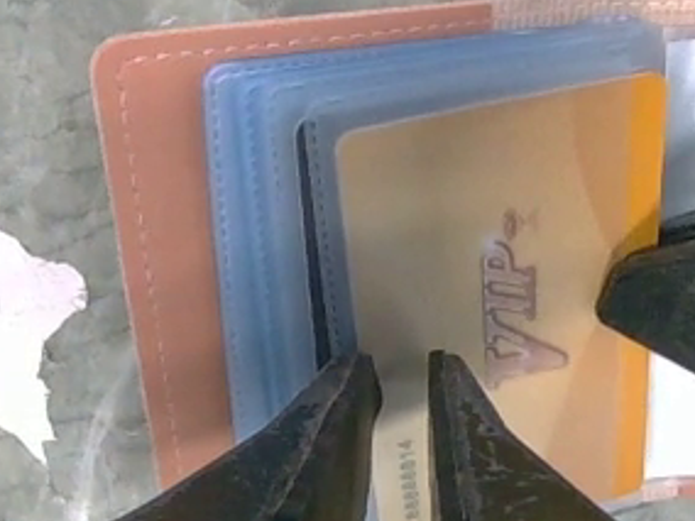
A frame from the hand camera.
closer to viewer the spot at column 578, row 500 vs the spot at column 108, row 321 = the spot at column 578, row 500
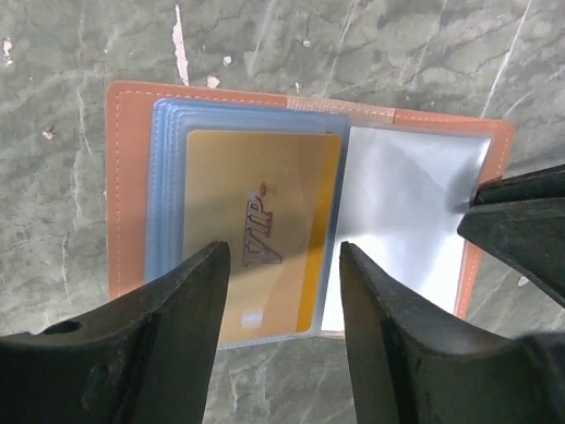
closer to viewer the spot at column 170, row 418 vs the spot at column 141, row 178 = the spot at column 170, row 418
